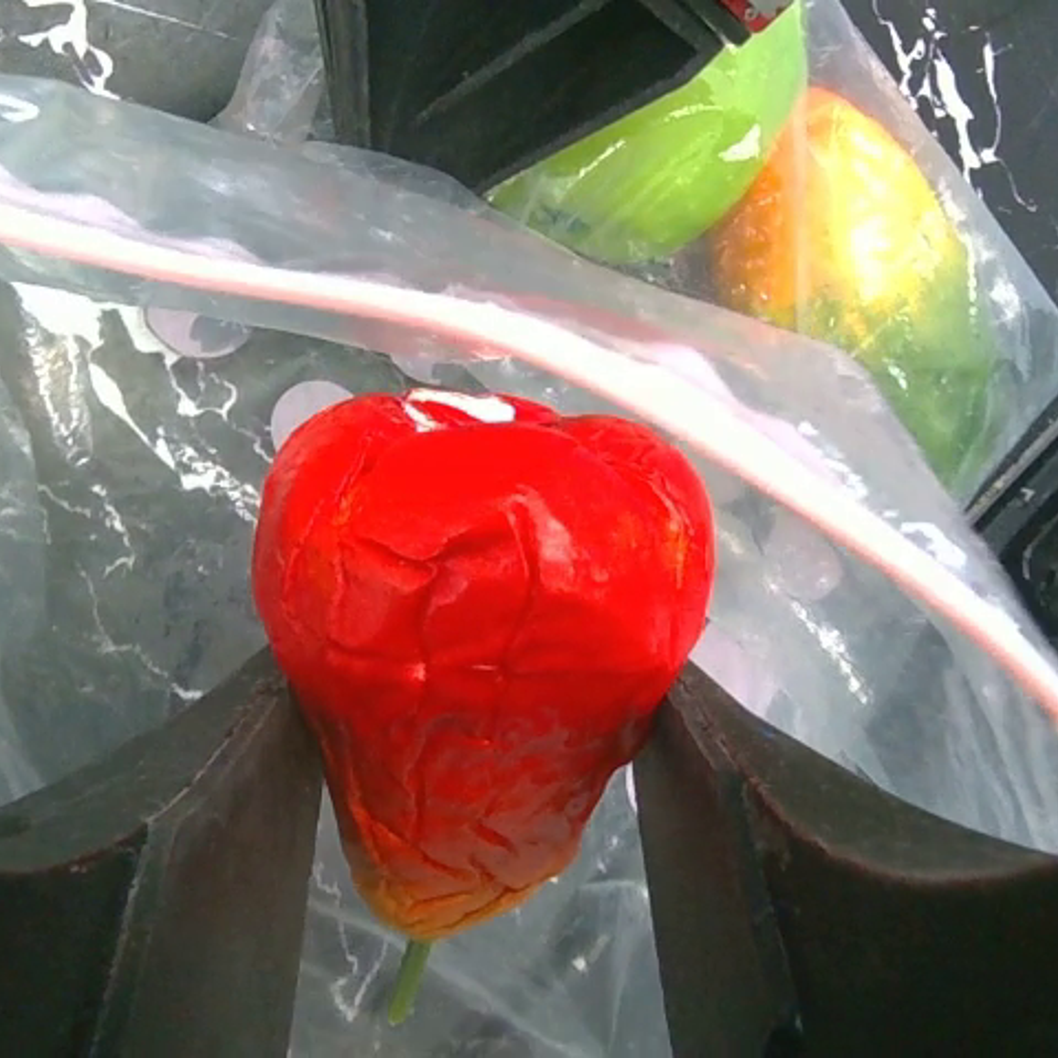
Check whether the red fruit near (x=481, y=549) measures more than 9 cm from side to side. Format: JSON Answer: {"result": false}
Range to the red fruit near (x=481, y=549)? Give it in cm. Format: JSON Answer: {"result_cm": 10.2}
